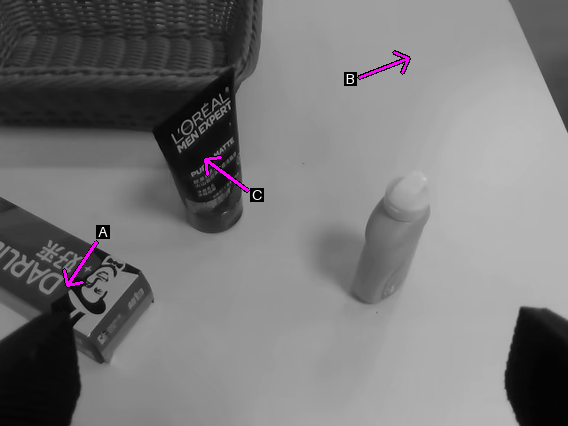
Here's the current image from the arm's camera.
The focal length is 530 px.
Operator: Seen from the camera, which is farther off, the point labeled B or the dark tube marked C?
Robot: the point labeled B
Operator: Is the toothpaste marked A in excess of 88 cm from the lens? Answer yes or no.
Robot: no
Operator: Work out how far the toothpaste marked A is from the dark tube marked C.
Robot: approx. 12.6 cm
